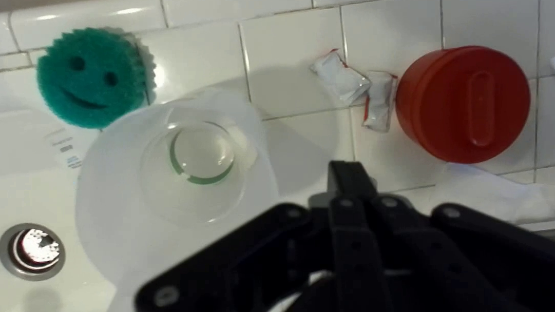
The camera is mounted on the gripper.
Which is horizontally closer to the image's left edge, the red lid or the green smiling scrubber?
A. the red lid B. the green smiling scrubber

B

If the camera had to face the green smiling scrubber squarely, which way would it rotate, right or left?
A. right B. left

B

